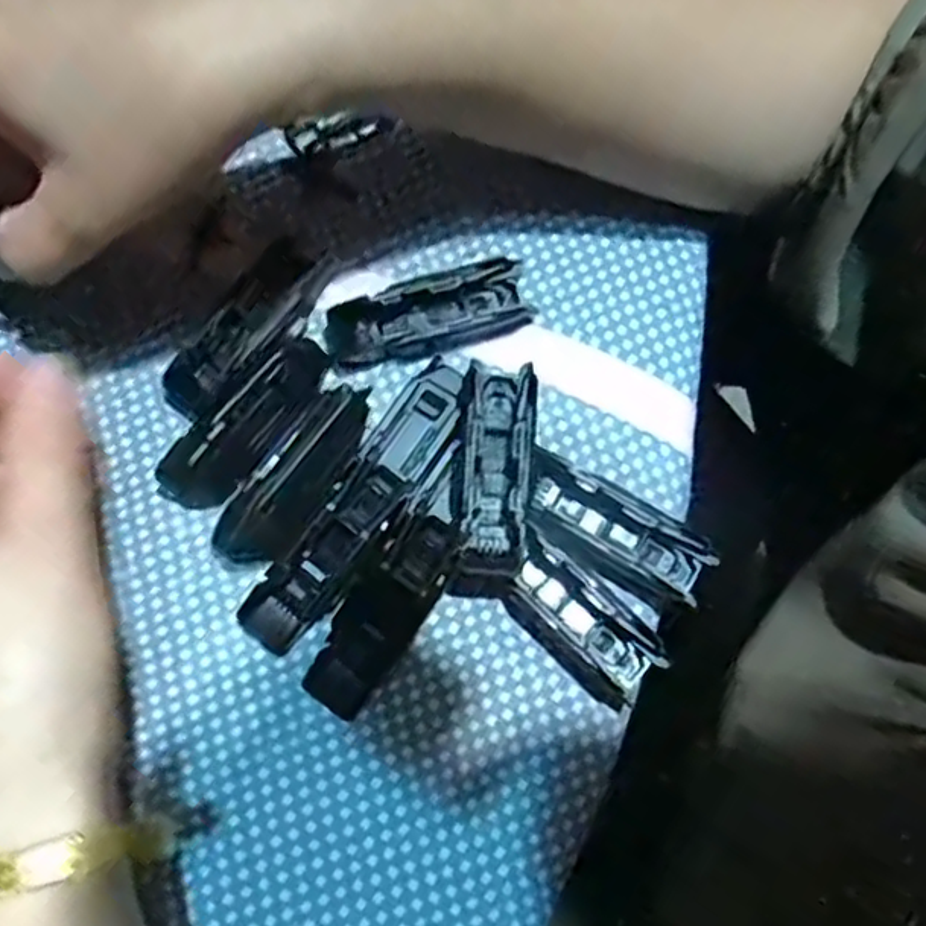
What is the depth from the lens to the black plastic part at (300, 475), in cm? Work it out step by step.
Opposite edges: (366, 390), (224, 558)
Actual size across the line of sight ≈ 7.0 cm
Size in the image = √((366 − 224)² + (558 − 390)²) = 220 px
Focal length ≈ 880 px
Distance = focal length × actual size / size in the image = 880 × 7.0 / 220 = 28.0 cm
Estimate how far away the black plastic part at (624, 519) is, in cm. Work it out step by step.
Opposite edges: (533, 449), (714, 565)
Actual size across the line of sight ≈ 6.7 cm
Size in the image = √((714 − 533)² + (565 − 449)²) = 215 px
Distance = focal length × actual size / size in the image = 880 × 6.7 / 215 = 27.4 cm
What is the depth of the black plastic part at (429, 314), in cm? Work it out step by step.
Opposite edges: (325, 344), (517, 287)
Actual size across the line of sight ≈ 6.6 cm
Size in the image = √((517 − 325)² + (344 − 287)²) = 200 px
Distance = focal length × actual size / size in the image = 880 × 6.6 / 200 = 29.0 cm
